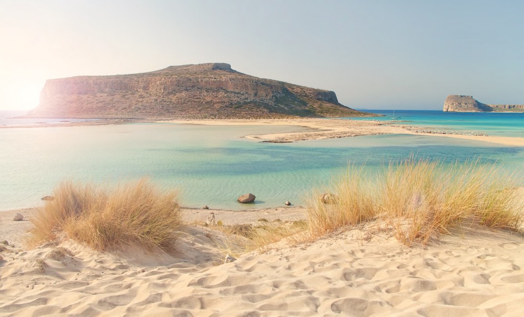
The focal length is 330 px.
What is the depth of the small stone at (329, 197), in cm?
559.8
